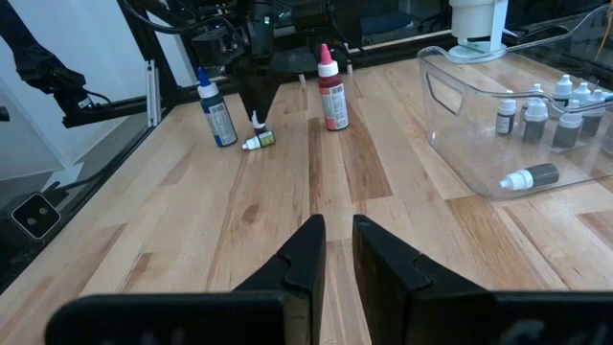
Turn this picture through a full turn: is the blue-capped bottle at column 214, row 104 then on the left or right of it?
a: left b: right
a
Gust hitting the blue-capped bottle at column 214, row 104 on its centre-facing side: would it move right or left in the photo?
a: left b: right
a
